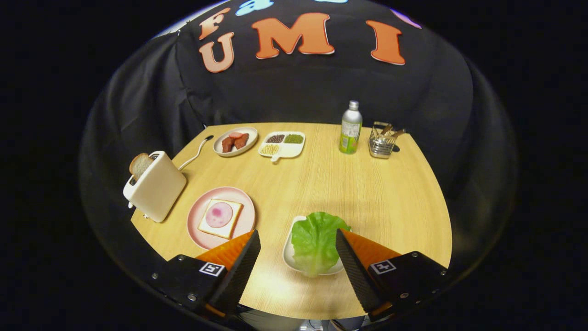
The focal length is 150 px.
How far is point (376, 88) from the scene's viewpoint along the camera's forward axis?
497 millimetres

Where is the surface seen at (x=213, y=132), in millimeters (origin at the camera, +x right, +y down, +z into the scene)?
(-501, -265, 760)

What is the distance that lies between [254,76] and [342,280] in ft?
3.172

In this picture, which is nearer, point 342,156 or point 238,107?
point 342,156

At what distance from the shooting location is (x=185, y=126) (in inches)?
34.46

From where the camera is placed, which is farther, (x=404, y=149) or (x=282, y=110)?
(x=282, y=110)

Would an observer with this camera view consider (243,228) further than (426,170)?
No

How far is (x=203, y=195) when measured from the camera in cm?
36.6

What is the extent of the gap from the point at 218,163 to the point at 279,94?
0.494 metres

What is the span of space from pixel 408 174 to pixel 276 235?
437 millimetres

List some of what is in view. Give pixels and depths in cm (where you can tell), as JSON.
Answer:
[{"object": "worktop", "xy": [349, 192], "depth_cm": 37.7}, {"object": "leafy greens", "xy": [316, 239], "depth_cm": 25.9}, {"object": "wire basket", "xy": [382, 141]}, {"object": "green bottle", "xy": [351, 128], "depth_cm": 42.1}, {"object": "cream toaster", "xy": [158, 188]}, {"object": "pink plate", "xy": [197, 216], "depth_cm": 33.1}]

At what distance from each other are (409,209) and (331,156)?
12.29 inches

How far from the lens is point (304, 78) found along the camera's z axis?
22.28 inches

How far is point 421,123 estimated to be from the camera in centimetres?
52.9

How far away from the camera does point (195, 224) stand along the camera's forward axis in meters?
0.312

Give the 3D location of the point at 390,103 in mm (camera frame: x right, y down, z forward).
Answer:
(423, -358, 526)

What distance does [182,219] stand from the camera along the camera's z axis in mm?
339

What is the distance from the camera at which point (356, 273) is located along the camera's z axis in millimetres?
73
